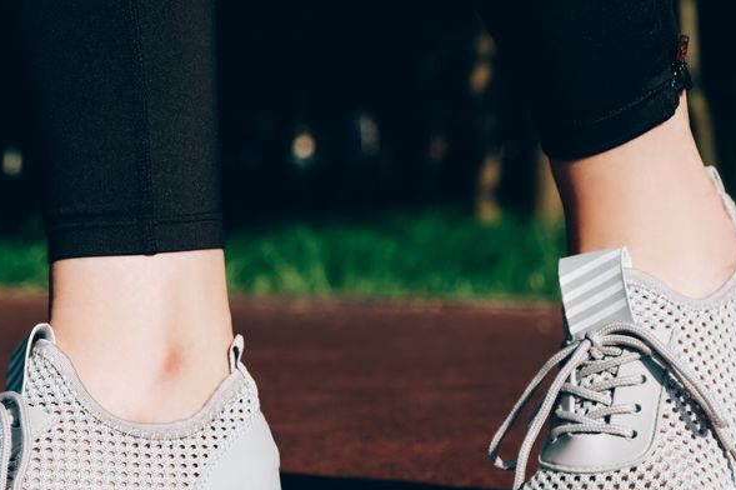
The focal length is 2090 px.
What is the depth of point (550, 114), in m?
0.923
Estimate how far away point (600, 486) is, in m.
0.919
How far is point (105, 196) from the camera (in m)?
0.896
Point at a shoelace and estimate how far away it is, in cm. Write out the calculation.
Position in the image: (602, 393)
Opposite edges: (505, 418), (695, 375)
Apparent size = √((695 - 505)² + (418 - 375)²) = 195 px
Physical size ≈ 8.6 cm
Distance = focal length · physical size / apparent size = 2090 · 8.6 / 195 = 92.2 cm
